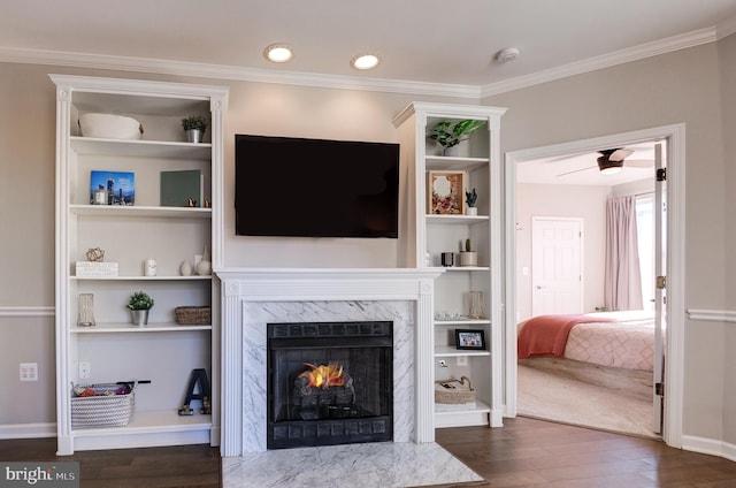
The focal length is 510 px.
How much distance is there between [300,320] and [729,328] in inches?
103

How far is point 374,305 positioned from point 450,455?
1.02m

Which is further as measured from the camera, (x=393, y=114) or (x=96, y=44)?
(x=393, y=114)

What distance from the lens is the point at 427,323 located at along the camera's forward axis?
3.40 m

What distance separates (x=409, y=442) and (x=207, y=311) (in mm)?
1581

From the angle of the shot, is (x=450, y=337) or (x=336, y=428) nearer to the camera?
(x=336, y=428)

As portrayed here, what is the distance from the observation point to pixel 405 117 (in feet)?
12.3

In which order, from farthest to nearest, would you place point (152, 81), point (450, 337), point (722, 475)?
point (450, 337), point (152, 81), point (722, 475)

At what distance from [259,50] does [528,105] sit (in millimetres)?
2022

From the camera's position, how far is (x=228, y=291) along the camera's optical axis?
124 inches

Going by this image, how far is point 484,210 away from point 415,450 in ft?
5.90

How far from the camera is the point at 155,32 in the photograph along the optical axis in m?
3.11

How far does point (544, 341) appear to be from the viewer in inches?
220

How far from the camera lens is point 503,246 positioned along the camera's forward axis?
3895 millimetres

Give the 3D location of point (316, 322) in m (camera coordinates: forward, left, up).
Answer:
(3.28, 0.33, -0.51)

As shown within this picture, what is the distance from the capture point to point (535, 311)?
7676 mm

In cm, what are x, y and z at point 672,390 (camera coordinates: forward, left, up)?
(331, -197, -95)

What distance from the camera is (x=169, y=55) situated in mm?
3443

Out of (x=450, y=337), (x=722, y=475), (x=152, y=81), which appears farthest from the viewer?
(x=450, y=337)

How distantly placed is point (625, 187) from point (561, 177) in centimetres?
129

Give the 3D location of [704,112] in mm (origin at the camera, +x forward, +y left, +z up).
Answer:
(3225, -2123, 831)

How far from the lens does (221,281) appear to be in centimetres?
319

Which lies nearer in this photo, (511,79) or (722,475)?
(722,475)
